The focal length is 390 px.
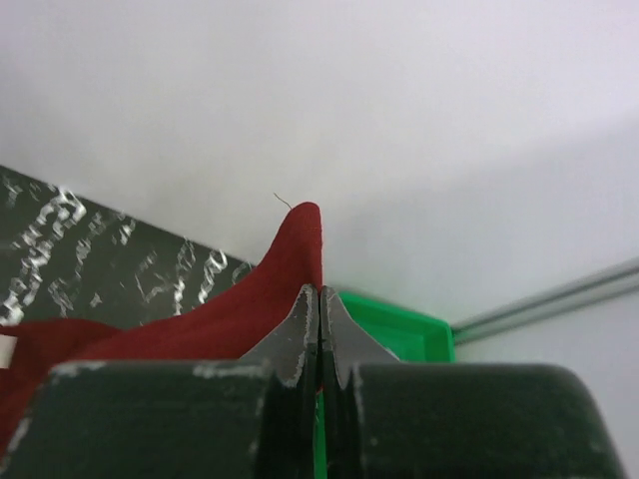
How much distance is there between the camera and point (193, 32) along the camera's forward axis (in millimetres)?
316

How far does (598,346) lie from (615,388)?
0.176 feet

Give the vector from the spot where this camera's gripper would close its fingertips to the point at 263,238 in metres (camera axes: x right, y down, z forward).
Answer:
(-0.086, -0.028, 0.417)

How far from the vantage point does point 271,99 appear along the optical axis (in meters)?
0.360

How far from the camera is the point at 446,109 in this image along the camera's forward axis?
0.344 meters

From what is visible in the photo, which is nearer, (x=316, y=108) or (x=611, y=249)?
(x=316, y=108)

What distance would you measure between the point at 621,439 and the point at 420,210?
0.352 m

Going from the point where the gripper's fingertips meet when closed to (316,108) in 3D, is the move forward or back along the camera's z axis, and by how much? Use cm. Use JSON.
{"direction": "forward", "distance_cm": 21.3}

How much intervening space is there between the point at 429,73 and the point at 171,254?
1.399 feet

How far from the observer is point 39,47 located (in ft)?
1.142

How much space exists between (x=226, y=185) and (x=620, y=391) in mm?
535

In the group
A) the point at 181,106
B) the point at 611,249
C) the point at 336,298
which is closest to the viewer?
the point at 336,298

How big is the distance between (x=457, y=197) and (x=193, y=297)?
0.380m

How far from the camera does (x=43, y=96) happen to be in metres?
0.398

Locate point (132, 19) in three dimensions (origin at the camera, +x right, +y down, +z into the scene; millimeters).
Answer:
(-155, -182, 313)

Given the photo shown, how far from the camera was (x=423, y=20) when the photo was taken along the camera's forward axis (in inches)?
11.16

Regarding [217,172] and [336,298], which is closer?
[336,298]

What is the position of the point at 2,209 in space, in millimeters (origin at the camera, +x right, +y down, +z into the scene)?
(-401, -43, 482)

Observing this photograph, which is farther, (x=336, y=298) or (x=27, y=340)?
(x=27, y=340)

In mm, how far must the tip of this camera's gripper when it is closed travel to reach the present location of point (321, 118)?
262

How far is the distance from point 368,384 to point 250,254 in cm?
59.1

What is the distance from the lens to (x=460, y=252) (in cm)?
52.5

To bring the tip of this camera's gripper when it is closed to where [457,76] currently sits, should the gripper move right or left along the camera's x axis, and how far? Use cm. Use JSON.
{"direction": "right", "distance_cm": 11.1}

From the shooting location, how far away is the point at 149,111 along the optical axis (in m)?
0.394

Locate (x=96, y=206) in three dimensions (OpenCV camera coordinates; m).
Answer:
(-0.318, -0.053, 0.543)

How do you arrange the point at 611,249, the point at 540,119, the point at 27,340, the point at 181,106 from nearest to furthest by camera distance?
the point at 540,119 < the point at 181,106 < the point at 27,340 < the point at 611,249

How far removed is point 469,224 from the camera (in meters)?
0.474
